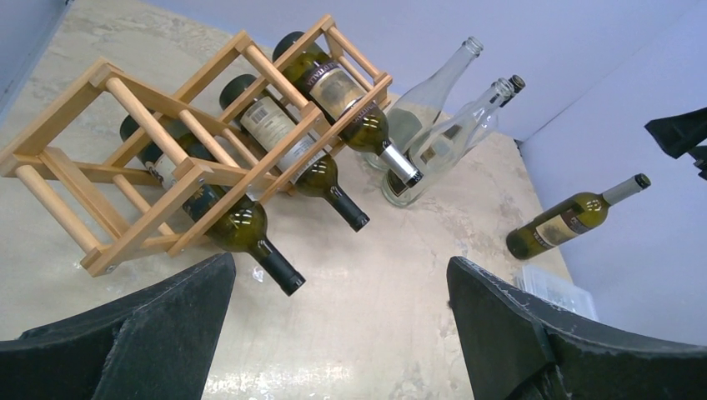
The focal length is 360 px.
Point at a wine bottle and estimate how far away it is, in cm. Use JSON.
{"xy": [580, 212], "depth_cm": 68.7}
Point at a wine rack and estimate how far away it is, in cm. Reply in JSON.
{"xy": [35, 162], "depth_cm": 30.3}
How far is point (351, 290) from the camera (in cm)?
57.4
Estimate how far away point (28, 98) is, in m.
0.488
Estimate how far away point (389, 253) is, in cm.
64.9
